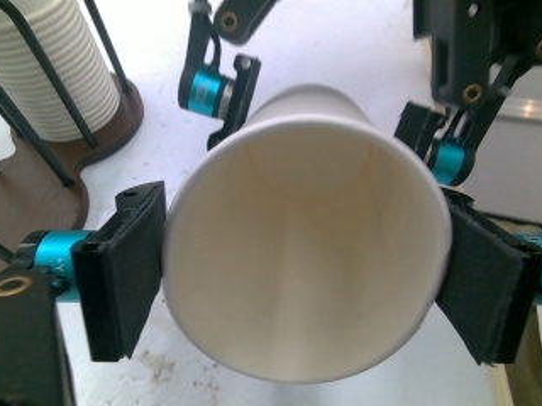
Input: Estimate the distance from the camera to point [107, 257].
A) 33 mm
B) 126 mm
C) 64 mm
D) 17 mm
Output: C) 64 mm
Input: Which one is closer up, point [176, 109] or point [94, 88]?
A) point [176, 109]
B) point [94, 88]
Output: B) point [94, 88]
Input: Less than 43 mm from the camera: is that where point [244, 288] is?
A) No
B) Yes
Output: A) No
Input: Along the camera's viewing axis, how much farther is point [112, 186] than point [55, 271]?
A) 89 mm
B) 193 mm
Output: B) 193 mm
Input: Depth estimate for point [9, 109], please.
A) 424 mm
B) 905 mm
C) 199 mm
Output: C) 199 mm
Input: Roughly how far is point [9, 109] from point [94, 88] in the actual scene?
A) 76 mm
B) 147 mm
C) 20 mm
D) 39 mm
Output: A) 76 mm
